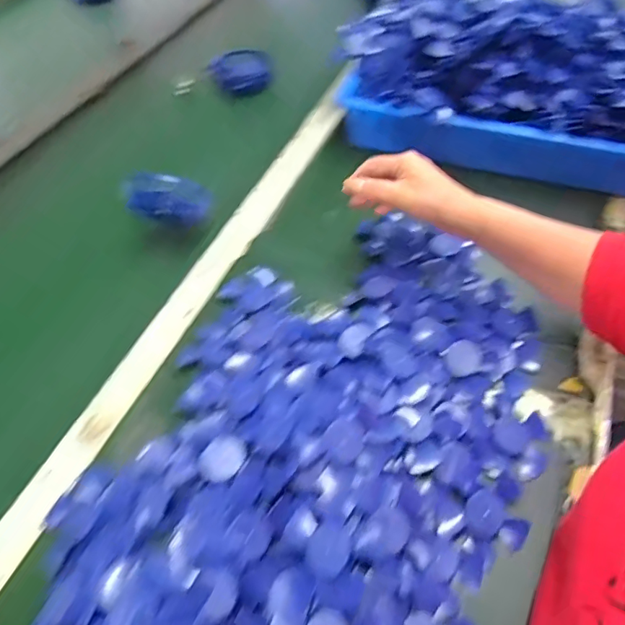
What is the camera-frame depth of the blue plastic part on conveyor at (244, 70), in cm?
79.5
